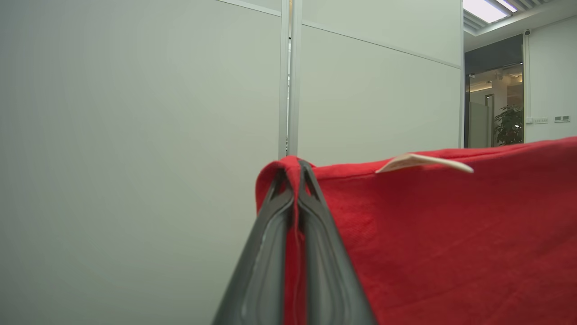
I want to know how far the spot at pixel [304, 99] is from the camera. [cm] 61.8
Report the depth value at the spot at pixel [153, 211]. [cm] 54.2
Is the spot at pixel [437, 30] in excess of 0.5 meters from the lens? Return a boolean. True
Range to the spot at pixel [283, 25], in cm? 59.4
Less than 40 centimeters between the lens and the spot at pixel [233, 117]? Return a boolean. False
